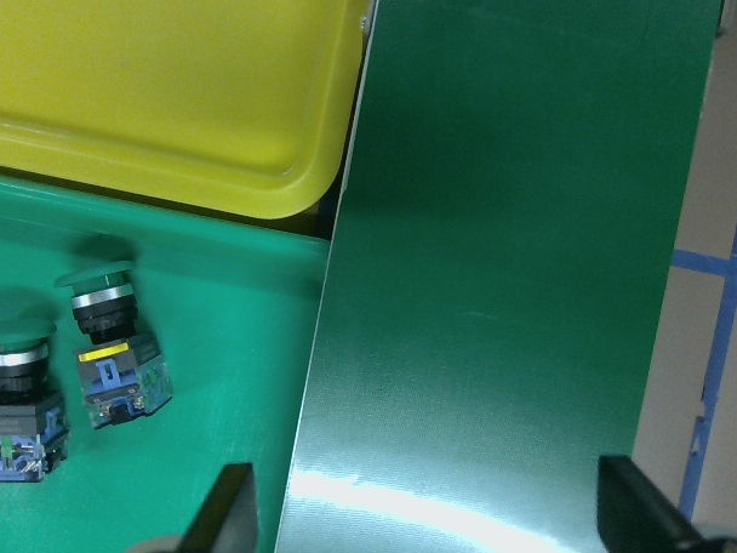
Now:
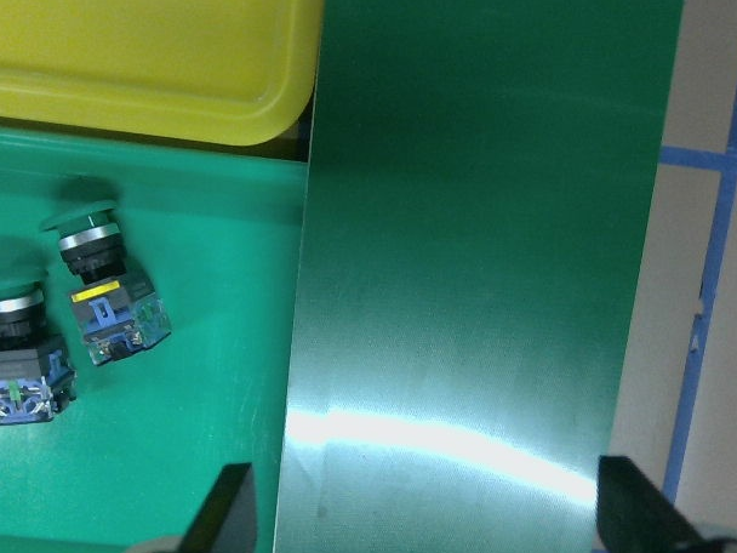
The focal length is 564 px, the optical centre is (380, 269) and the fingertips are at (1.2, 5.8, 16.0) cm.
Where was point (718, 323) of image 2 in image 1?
[719, 427]
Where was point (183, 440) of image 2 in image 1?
[172, 510]
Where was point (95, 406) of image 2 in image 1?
[86, 469]
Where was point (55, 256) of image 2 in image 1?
[65, 312]
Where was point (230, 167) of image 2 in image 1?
[250, 238]
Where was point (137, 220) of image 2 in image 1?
[151, 282]
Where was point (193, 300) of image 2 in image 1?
[198, 366]
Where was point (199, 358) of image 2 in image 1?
[197, 425]
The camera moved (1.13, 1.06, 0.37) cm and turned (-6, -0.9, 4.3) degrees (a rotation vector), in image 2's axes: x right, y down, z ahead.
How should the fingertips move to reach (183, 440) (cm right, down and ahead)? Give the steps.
In image 1: (172, 510)
Lens distortion: small
Corrected for the turn = (172, 510) rotated by (6, 0.9, -4.3) degrees = (205, 456)
Disparity in x = 205 - 183 = 22 px
Pixels from centre = 205 - 380 = -175 px
Depth = (focal length * move right - pixels from centre * move ahead) / disparity = (564 * 1.13 - (-175) * 0.37) / 22 = (637.32 - (-64.75)) / 22 = 702.07 / 22 = 31.9 cm
Right of the camera = (x - centre x) * depth / focal length = (183 - 380) * 31.9 / 564 = -11.1 cm
Down from the camera = (y - centre y) * depth / focal length = (440 - 269) * 31.9 / 564 = 9.7 cm
From the fingertips = (right, down, depth) - fingertips = (-11.1, 9.7, 31.9) - (1.2, 5.8, 16.0) = (-12.3, 3.9, 15.9) cm
Would closing now pinch that exact spot? no
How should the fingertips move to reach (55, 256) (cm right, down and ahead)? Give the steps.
In image 1: (65, 312)
Lens distortion: small
Corrected for the turn = (65, 312) rotated by (6, 0.9, -4.3) degrees = (80, 276)
Disparity in x = 80 - 55 = 25 px
Pixels from centre = 80 - 380 = -300 px
Depth = (focal length * move right - pixels from centre * move ahead) / disparity = (564 * 1.13 - (-300) * 0.37) / 25 = (637.32 - (-111)) / 25 = 748.32 / 25 = 29.9 cm
Right of the camera = (x - centre x) * depth / focal length = (55 - 380) * 29.9 / 564 = -17.2 cm
Down from the camera = (y - centre y) * depth / focal length = (256 - 269) * 29.9 / 564 = -0.7 cm
From the fingertips = (right, down, depth) - fingertips = (-17.2, -0.7, 29.9) - (1.2, 5.8, 16.0) = (-18.4, -6.5, 13.9) cm
Would closing now pinch that exact spot? no
